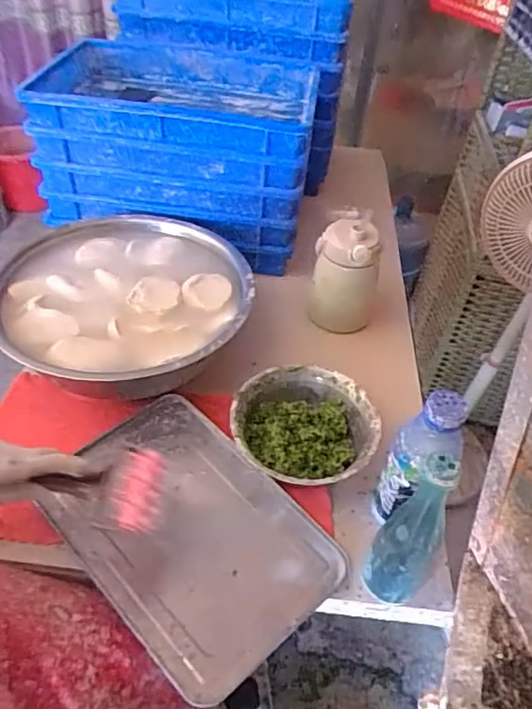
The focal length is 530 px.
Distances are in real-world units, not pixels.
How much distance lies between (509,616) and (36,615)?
469 millimetres

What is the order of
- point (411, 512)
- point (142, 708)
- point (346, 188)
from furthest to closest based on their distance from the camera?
point (346, 188) > point (142, 708) > point (411, 512)

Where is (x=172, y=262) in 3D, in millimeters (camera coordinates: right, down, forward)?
(-156, -152, 878)

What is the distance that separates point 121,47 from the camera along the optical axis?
3.549 feet

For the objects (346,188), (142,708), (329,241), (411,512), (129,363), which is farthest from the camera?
(346,188)

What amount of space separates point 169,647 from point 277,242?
668 millimetres

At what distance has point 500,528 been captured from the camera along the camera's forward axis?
1.571 feet

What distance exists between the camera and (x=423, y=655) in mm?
797

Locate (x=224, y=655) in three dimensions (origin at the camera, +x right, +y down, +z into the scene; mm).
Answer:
(-41, 299, 527)

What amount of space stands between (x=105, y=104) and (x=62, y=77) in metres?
0.263

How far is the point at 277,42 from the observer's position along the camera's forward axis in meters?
1.046

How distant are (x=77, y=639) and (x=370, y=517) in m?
0.361

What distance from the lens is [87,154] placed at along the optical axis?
90.1cm

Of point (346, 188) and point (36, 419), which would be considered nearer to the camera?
point (36, 419)

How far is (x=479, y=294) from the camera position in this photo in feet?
4.595

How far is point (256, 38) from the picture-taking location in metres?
1.058

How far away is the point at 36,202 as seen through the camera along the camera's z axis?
8.112 feet

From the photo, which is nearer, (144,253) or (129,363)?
(129,363)

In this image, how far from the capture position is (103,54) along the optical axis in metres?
1.085

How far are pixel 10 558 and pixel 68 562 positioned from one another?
2.62 inches

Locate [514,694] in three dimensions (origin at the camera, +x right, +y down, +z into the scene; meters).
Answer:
(0.211, 0.288, 0.448)

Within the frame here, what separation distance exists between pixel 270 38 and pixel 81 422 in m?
0.825
